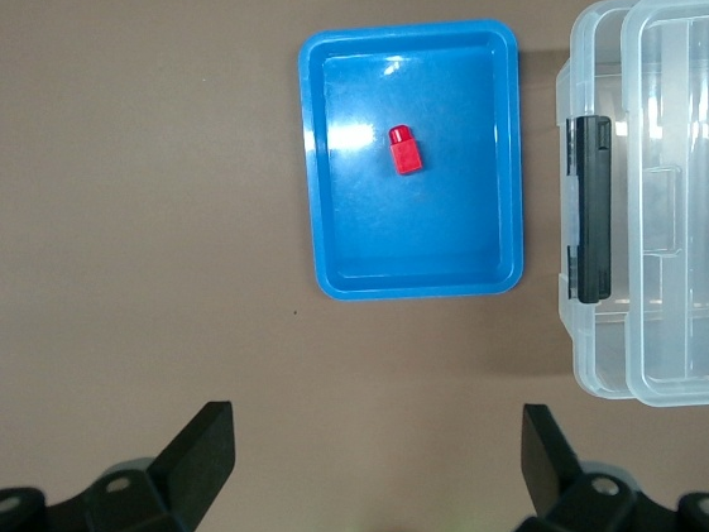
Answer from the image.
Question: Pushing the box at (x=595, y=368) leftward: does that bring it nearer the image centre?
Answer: yes

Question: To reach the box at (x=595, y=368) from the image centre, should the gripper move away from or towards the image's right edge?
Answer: towards

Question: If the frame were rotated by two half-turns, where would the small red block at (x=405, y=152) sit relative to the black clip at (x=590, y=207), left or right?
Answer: left

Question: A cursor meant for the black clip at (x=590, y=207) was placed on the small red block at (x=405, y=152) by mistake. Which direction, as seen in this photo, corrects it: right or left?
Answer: right

